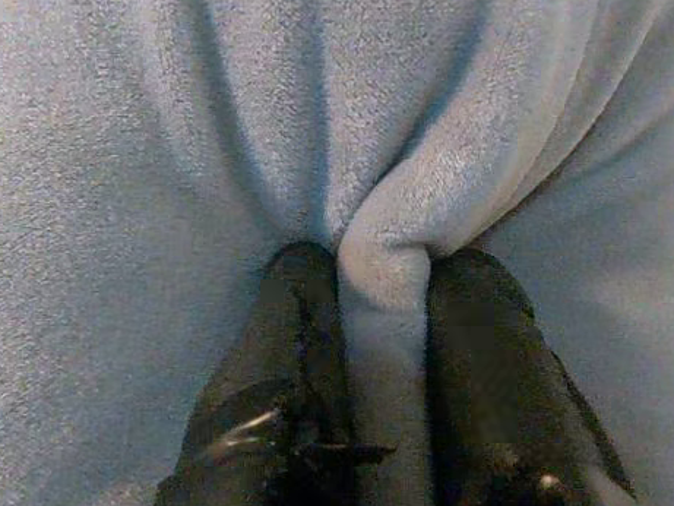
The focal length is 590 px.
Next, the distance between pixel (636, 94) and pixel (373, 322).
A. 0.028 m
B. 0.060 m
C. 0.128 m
B.
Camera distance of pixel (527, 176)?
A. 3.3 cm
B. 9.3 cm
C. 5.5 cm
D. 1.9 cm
B.
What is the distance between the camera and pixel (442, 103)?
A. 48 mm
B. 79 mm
B.
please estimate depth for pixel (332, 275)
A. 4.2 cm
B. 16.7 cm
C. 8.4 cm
C.
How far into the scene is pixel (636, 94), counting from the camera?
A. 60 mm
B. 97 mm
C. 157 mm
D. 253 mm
B.
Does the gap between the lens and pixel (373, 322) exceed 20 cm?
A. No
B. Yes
A.
